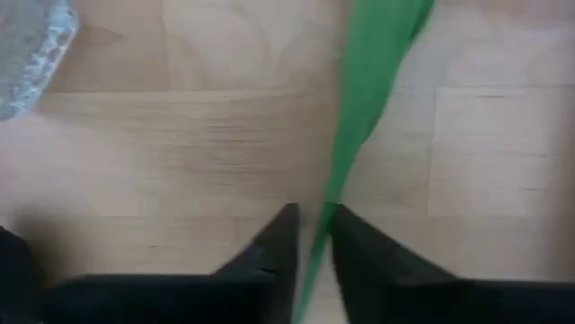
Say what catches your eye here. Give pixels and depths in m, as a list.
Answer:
- green stem [316,243]: 0.110 m
- leaf [377,54]: 0.096 m

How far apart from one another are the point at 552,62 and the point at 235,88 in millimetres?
108

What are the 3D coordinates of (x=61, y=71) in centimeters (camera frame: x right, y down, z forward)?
(-7.9, -3.2, 10.0)

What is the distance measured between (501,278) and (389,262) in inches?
3.21

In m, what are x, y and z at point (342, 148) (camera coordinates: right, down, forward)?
(0.019, -0.005, 0.104)

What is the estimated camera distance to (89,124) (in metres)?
0.103

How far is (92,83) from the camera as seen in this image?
10.0 centimetres

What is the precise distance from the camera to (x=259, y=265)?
0.060m

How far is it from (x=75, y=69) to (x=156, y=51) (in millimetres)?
30

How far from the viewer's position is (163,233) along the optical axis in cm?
11.1

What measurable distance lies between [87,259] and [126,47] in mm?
82

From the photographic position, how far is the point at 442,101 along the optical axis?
0.100 meters

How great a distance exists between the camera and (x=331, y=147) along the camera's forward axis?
0.340ft

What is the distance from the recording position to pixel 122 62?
9.9cm

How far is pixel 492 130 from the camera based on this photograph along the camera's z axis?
102 mm
